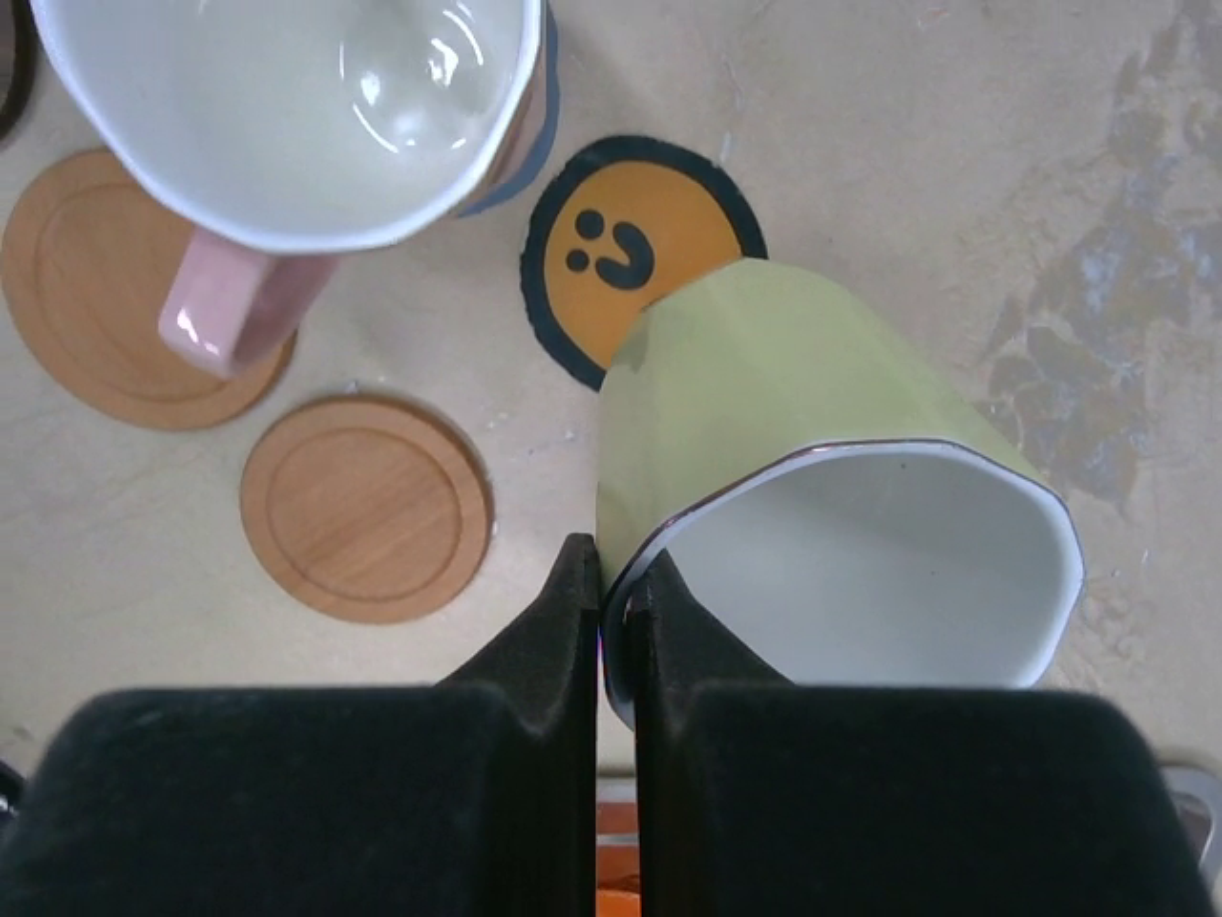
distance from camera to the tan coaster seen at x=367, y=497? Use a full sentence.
In this image, the depth of the tan coaster seen at x=367, y=497 is roughly 0.270 m.
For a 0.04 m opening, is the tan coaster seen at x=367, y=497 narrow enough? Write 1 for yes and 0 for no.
0
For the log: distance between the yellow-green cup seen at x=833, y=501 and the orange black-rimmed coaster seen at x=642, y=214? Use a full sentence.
In the real scene, the yellow-green cup seen at x=833, y=501 and the orange black-rimmed coaster seen at x=642, y=214 are separated by 0.126 m, point to point.
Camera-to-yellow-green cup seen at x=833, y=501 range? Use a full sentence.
The yellow-green cup seen at x=833, y=501 has a depth from the camera of 0.166 m.
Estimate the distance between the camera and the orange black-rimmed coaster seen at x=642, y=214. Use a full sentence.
The distance between the lens and the orange black-rimmed coaster seen at x=642, y=214 is 0.245 m.
